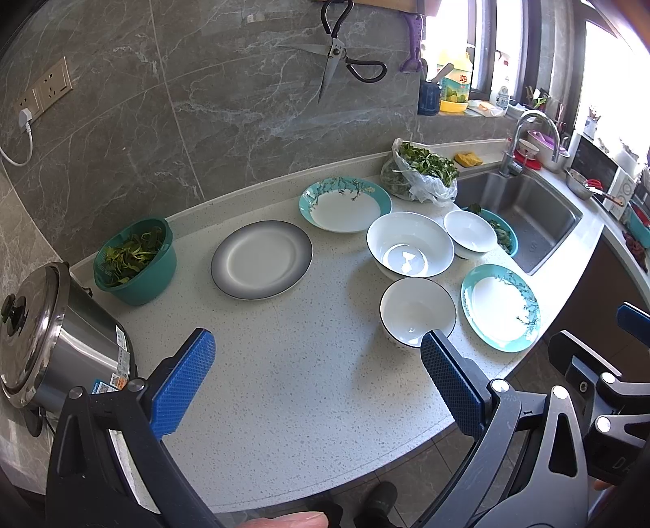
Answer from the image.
Guess how far the grey-rimmed plate at (262, 261) is from the lens.

47.1 cm

Checking: how far is the large white bowl at (410, 245) from my camera right now?

47.0 cm

What's the camera's distance to the spot at (361, 225)?

52.2 cm

